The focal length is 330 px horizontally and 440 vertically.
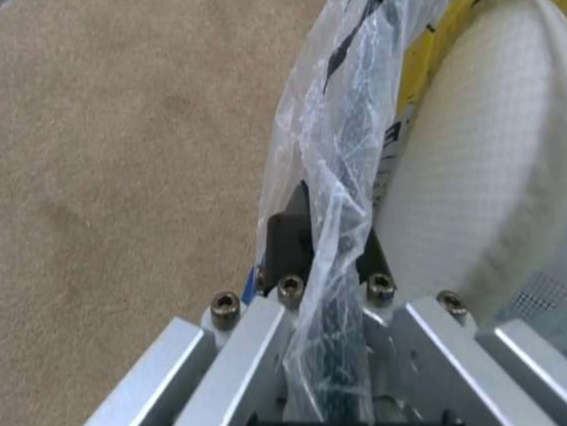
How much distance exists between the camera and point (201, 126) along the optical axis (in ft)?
1.746

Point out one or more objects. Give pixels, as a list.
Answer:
- crinkly bag (338, 188)

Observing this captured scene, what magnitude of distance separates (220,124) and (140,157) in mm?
131

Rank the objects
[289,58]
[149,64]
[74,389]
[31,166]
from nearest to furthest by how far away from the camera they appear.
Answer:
[74,389], [31,166], [149,64], [289,58]

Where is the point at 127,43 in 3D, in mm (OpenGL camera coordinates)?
(-262, 215, -552)

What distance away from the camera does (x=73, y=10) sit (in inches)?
21.66

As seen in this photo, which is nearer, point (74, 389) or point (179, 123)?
point (74, 389)

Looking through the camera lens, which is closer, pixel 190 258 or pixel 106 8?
pixel 190 258

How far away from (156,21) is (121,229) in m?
0.301

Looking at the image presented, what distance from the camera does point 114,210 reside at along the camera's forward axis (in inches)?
18.04

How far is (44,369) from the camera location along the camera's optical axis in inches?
15.04

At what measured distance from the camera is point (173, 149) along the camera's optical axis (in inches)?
20.00

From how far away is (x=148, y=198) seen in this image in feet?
1.559

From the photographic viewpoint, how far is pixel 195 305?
442mm

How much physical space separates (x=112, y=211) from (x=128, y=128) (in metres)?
0.105

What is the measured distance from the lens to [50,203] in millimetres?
442

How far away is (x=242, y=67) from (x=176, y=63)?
0.114 meters

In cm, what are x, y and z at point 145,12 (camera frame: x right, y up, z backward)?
(-24.5, 26.8, -58.1)
